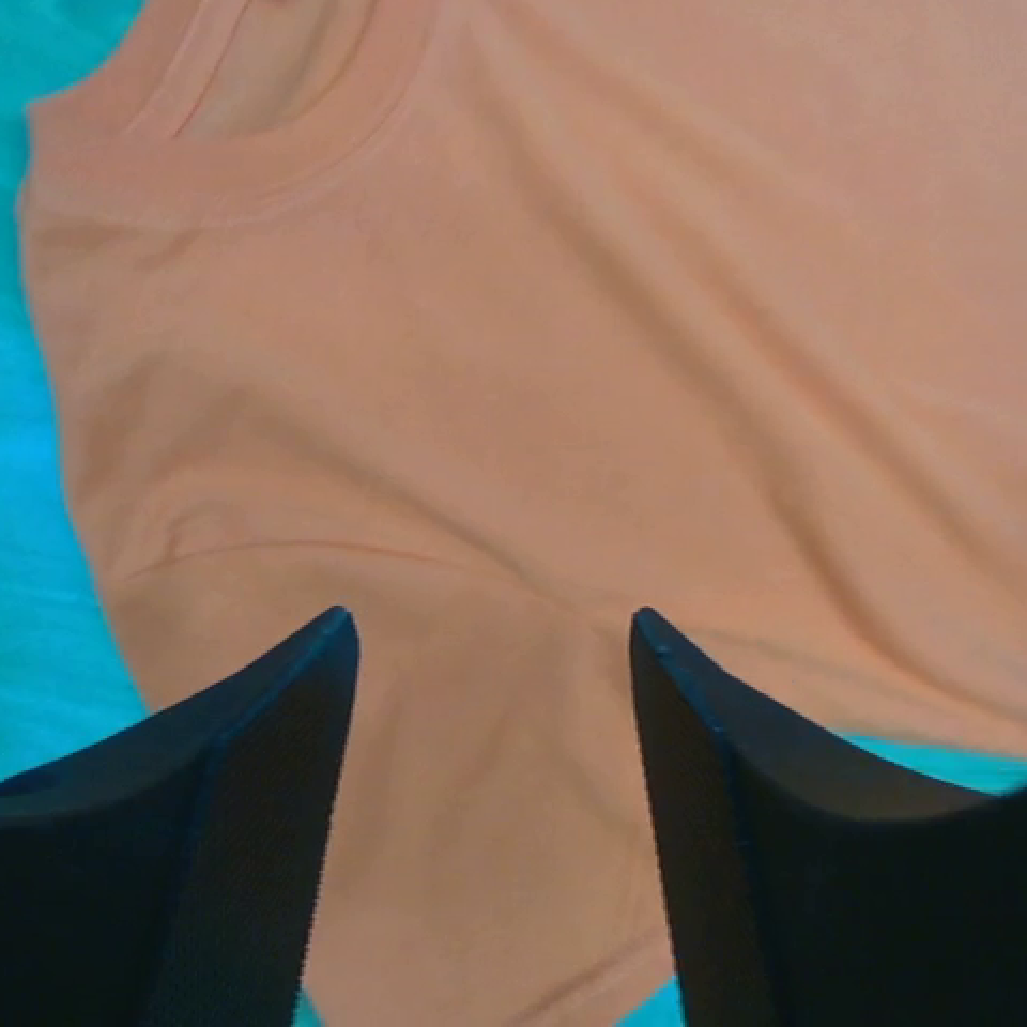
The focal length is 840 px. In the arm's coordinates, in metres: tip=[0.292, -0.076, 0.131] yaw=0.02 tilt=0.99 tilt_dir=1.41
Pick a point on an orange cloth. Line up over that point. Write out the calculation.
Orange cloth: at (491, 326)
Going straight down, the gripper lands at: (403, 615)
Offset right in the picture ≈ 0.027 m
Offset up in the picture ≈ 0.093 m
Picture right, in the arm's axes = (cos(yaw), sin(yaw)) = (cos(0.02), sin(0.02)) = (1.000, 0.020)
Picture up, in the arm's axes = (-sin(yaw), cos(yaw)) = (-0.020, 1.000)
Move = offset right × picture right + offset up × picture up = 0.027 × (1.000, 0.020) + 0.093 × (-0.020, 1.000) = (0.025, 0.094) m
Target = tip + move = (0.292, -0.076) + (0.025, 0.094) = (0.317, 0.018) m
Distance to move = √(0.025² + 0.094²) = 0.097 m
Lined up before moving (within 0.02 m)? 0.097 ≥ 0.02, so no
